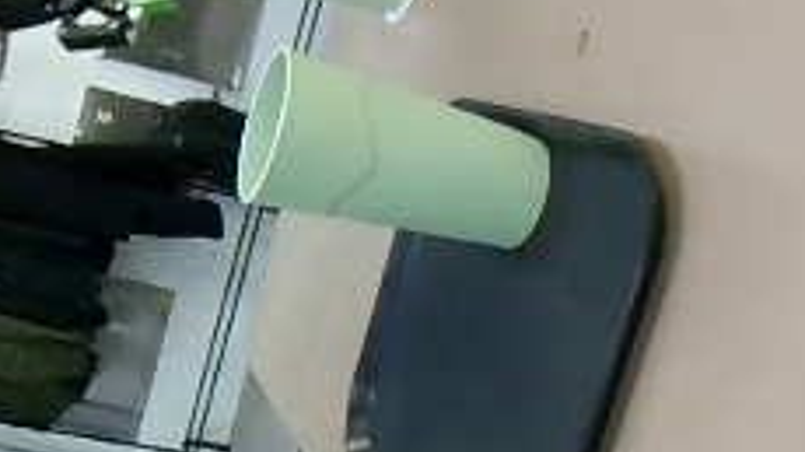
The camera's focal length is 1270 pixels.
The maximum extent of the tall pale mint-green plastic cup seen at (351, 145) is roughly 17 cm.
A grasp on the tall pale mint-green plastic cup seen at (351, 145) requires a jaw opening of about 7 cm.
